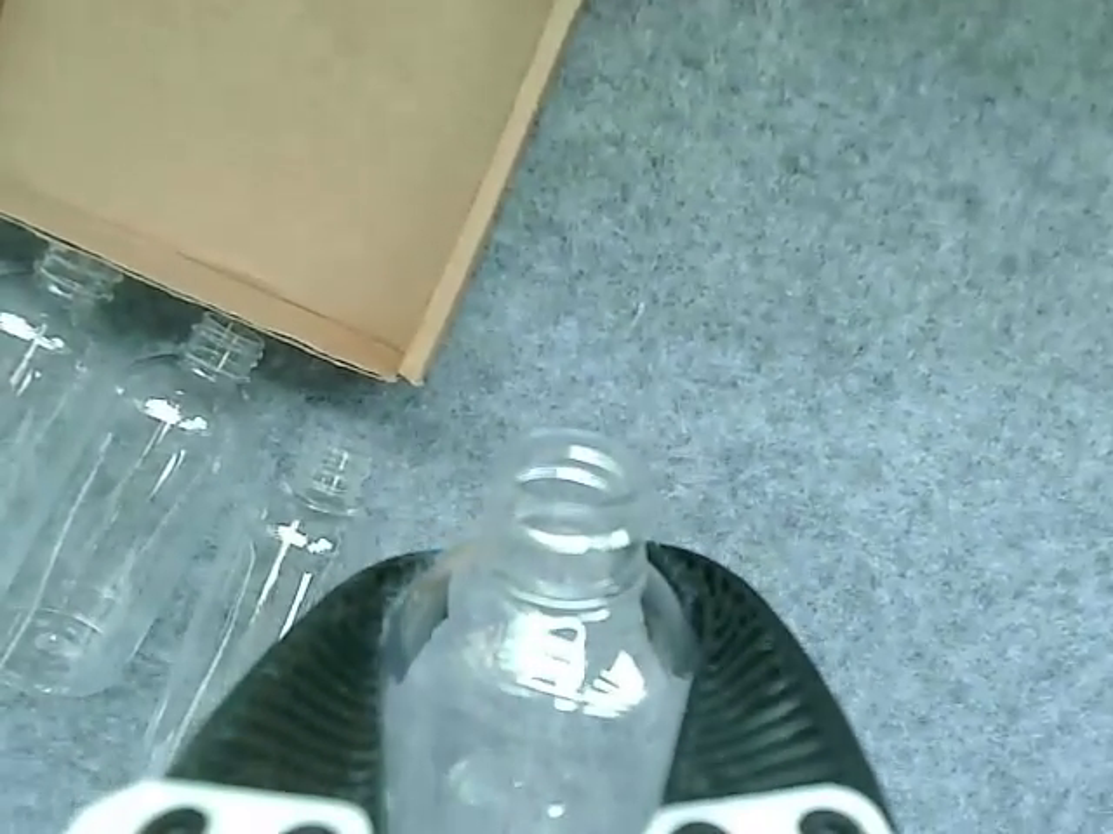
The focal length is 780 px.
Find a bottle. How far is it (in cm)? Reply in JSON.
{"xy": [106, 539], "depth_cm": 24.4}
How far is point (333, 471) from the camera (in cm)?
24.3
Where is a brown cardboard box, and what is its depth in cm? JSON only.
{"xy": [296, 164], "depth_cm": 22.8}
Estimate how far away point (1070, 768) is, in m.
0.270
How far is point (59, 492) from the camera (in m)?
0.241
